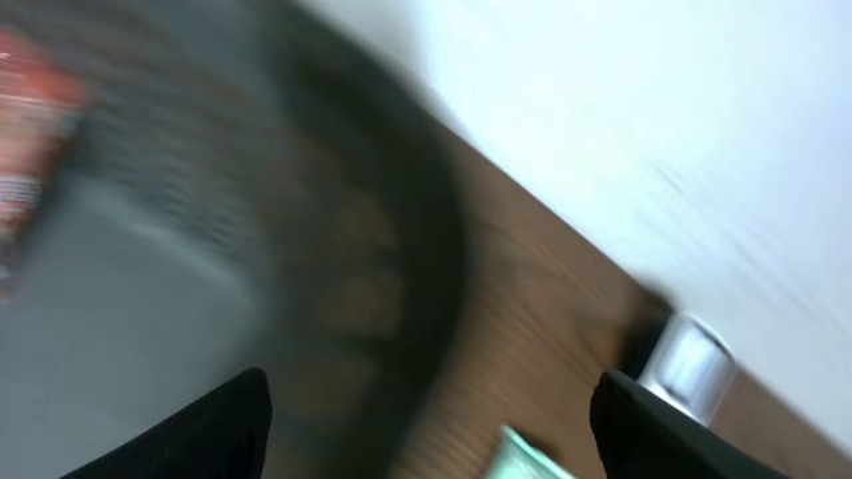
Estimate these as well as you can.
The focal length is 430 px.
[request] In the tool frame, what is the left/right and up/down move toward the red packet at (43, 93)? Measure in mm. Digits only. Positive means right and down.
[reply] (-174, -47)
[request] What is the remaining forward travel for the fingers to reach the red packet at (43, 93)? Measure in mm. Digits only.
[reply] 132
